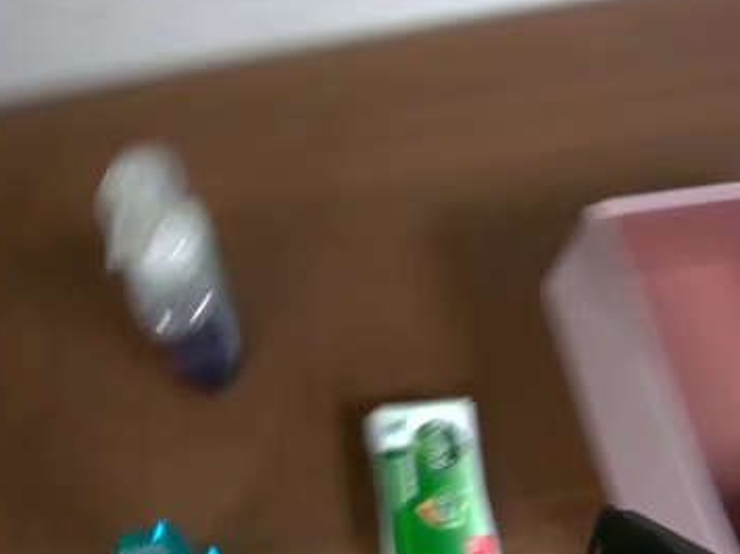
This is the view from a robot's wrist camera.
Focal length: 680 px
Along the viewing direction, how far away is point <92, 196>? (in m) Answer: 0.486 meters.
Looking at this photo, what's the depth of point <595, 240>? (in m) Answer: 0.384 meters.
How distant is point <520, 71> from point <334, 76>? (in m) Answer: 0.143 meters.
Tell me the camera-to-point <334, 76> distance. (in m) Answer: 0.548 meters.
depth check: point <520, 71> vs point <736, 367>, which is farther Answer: Point <520, 71>.
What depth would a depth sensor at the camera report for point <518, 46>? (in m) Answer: 0.565 meters.
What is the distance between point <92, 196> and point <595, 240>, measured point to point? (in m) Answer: 0.344 meters.
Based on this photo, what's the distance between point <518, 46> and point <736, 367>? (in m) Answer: 0.289 meters.
